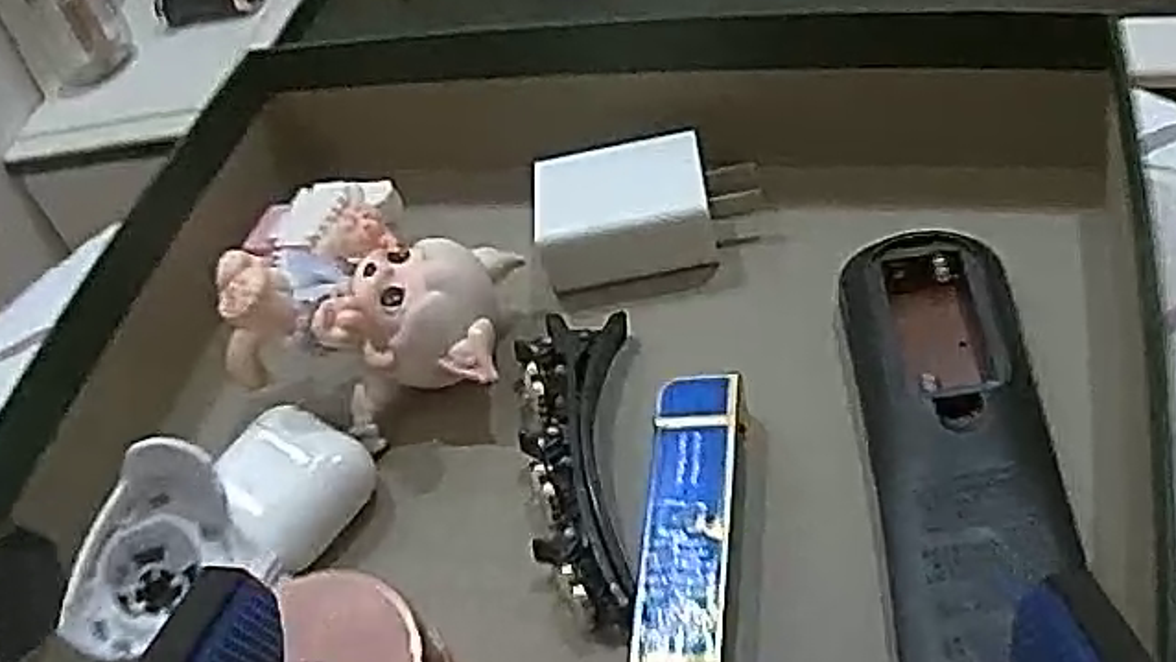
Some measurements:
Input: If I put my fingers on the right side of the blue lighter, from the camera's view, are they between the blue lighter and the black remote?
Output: Yes
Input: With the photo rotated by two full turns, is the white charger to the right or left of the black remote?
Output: Left
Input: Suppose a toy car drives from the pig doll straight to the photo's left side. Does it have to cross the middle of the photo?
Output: No
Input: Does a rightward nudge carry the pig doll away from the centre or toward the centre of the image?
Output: Toward the centre
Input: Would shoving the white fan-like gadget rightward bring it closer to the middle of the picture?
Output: Yes
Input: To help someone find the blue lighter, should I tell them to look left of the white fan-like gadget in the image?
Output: No
